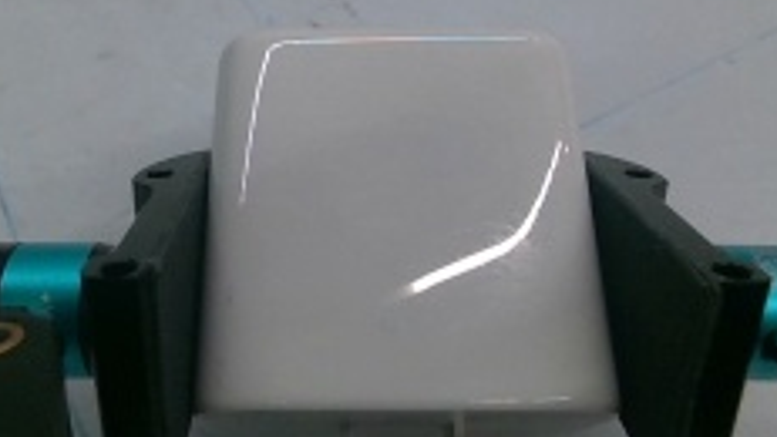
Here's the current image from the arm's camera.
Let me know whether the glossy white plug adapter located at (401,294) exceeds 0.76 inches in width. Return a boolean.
true
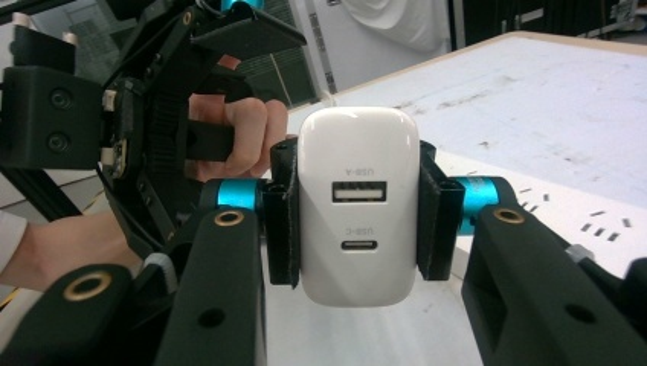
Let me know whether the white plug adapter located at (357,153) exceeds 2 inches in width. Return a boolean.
false
